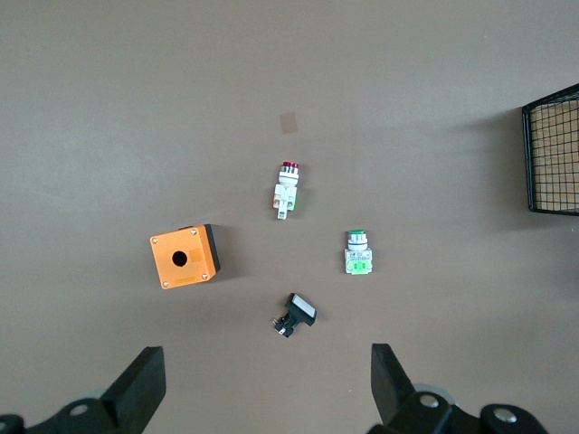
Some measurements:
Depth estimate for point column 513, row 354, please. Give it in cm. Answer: 54 cm.
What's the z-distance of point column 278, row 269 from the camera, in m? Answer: 0.55 m.
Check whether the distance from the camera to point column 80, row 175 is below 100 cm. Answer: Yep.
